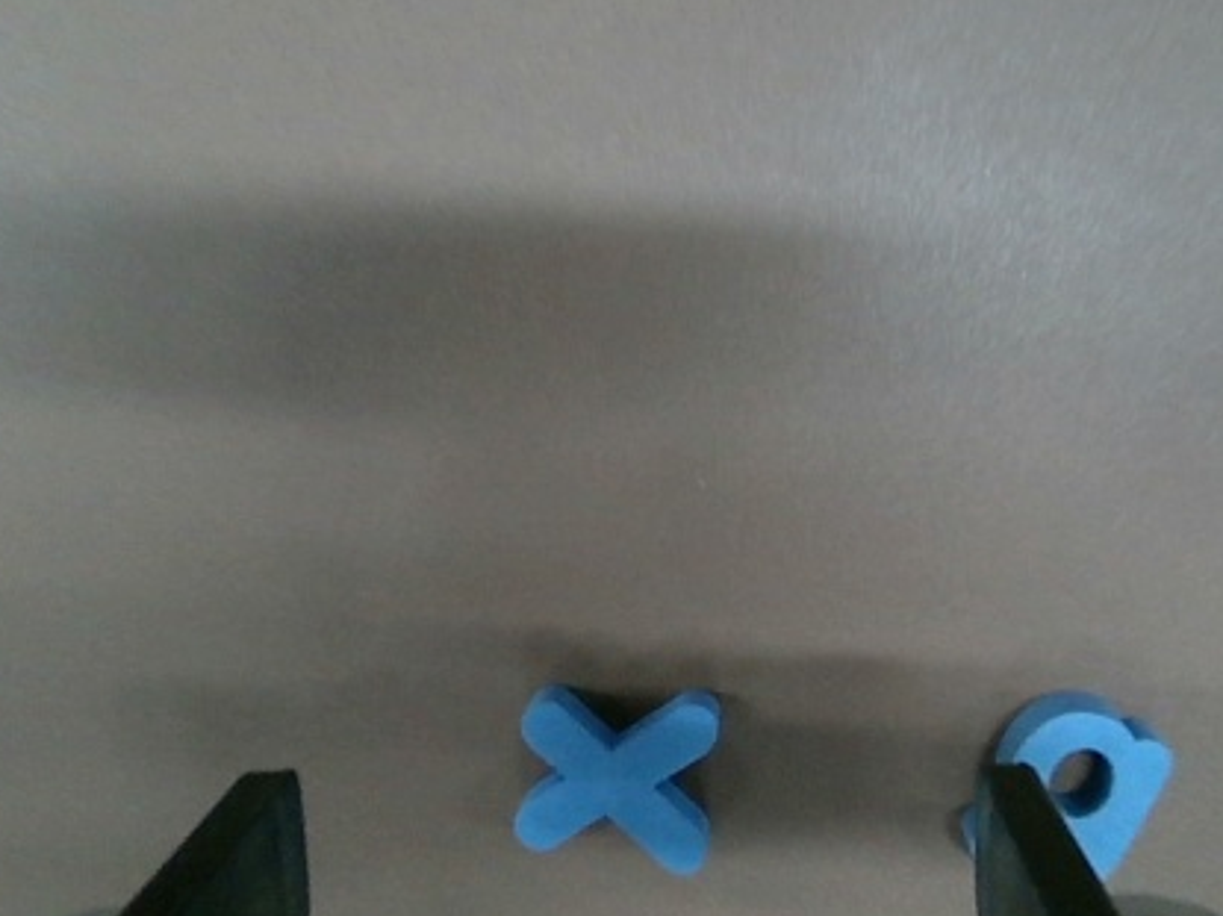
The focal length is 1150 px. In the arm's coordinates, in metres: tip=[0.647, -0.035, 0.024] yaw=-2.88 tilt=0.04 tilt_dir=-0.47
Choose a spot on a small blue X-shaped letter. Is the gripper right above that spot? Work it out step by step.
Small blue X-shaped letter: at (620, 779)
Going straight down, the gripper lands at: (654, 719)
Error right in the picture ≈ -0.006 m
Error up in the picture ≈ -0.010 m
Picture right, in the arm's axes = (cos(yaw), sin(yaw)) = (cos(-2.88), sin(-2.88)) = (-0.966, -0.259)
Picture up, in the arm's axes = (-sin(yaw), cos(yaw)) = (0.259, -0.966)
Move = error right × picture right + error up × picture up = -0.006 × (-0.966, -0.259) + (-0.010) × (0.259, -0.966) = (0.003, 0.011) m
New position = tip + move = (0.647, -0.035) + (0.003, 0.011) = (0.650, -0.024) m
Length of the move = √(0.003² + 0.011²) = 0.011 m
Lined up (within 0.02 m)? 0.011 < 0.02, so yes
